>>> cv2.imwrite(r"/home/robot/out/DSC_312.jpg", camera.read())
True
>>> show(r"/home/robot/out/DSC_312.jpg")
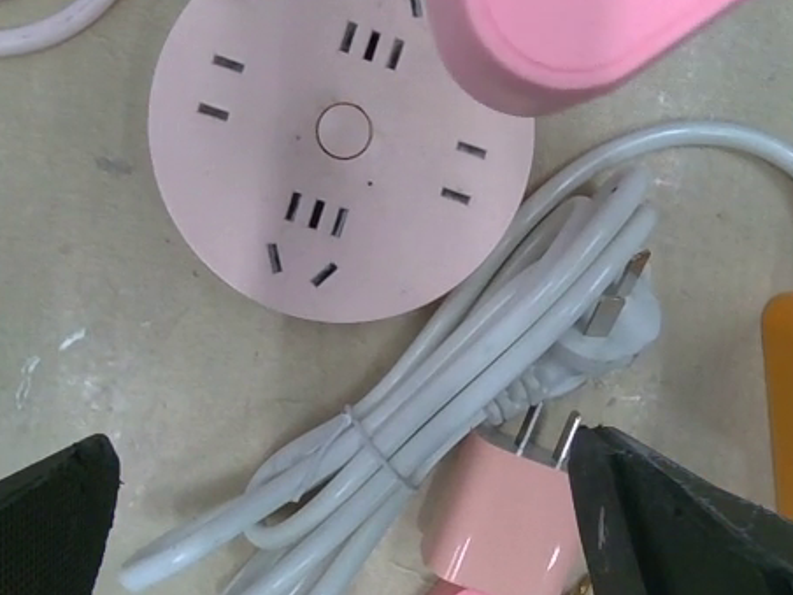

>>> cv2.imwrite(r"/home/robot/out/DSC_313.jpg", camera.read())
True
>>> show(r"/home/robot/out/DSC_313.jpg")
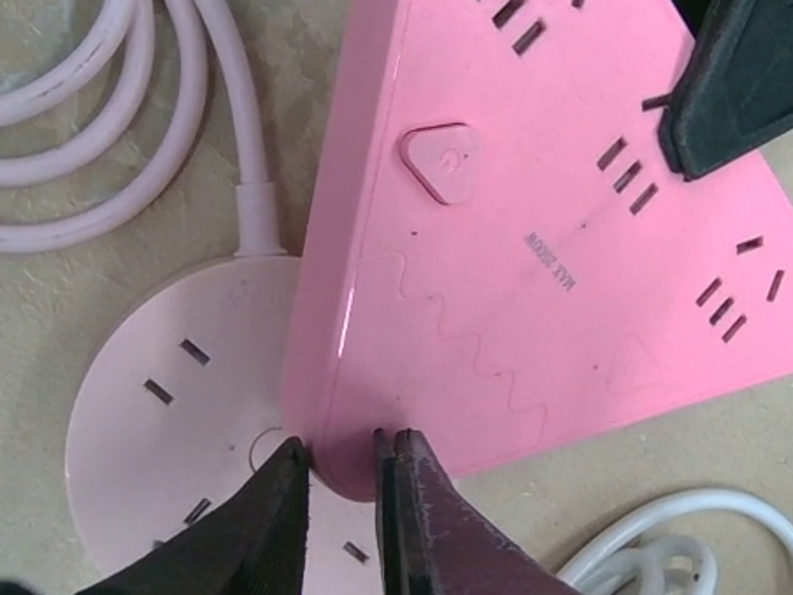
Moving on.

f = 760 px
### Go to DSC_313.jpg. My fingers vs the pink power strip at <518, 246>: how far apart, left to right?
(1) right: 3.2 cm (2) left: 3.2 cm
(1)

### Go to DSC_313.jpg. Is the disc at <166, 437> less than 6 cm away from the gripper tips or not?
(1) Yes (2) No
(2)

